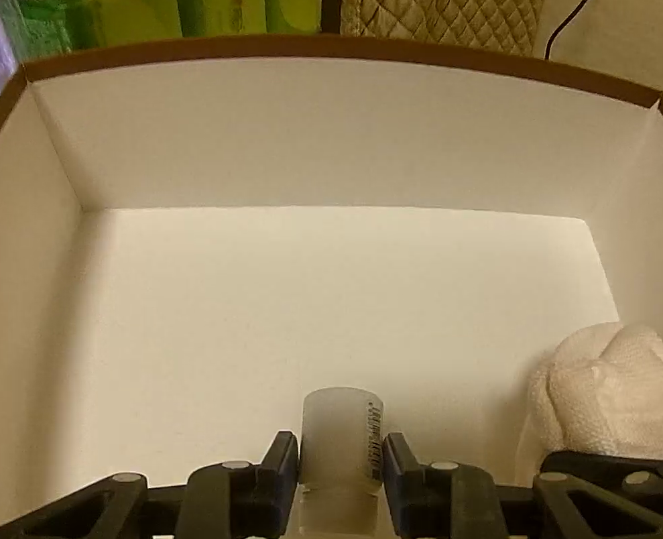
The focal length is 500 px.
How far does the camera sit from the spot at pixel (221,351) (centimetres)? Estimated at 24.8 centimetres.
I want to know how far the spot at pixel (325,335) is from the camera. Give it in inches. Roughly 10.1 inches from the viewpoint.
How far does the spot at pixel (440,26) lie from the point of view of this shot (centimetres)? 57.4 centimetres or so.
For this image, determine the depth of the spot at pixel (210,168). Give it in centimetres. The depth is 27.2 centimetres.
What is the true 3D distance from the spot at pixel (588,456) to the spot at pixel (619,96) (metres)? Roughly 0.197 metres.
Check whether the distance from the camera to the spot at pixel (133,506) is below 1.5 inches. no
